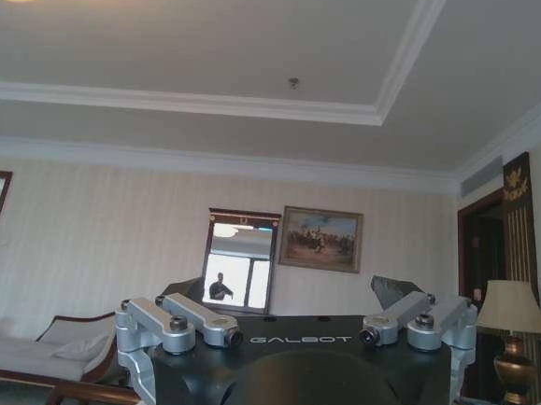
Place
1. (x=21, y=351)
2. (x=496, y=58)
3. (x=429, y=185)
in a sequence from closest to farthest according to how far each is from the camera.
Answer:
(x=496, y=58), (x=21, y=351), (x=429, y=185)

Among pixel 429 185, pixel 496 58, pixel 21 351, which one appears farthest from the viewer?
pixel 429 185

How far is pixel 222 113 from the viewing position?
303.5 cm

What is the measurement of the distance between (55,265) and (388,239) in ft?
11.22

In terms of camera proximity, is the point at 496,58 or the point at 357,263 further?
the point at 357,263

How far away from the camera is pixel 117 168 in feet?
13.21

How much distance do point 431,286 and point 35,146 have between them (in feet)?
14.72

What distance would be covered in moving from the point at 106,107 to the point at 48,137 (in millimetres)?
1273

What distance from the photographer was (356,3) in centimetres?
194.2

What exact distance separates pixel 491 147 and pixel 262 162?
6.996 ft

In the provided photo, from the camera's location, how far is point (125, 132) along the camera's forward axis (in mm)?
3625

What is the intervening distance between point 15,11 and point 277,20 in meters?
1.63

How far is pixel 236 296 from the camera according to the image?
11.825 ft

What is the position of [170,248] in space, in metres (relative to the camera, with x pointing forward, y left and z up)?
(3.784, 1.027, -0.474)

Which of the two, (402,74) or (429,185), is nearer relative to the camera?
(402,74)

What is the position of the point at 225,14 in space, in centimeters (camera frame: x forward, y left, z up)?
(211.2, 26.0, 109.0)

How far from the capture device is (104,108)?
315.5 centimetres

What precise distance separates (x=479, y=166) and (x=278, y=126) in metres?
1.84

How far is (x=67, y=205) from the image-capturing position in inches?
155.42

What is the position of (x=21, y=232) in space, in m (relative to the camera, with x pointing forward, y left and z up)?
(3.896, 2.662, -0.324)

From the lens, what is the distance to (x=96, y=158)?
406.6cm

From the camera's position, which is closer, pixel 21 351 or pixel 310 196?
pixel 21 351

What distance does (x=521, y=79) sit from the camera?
2.23 m
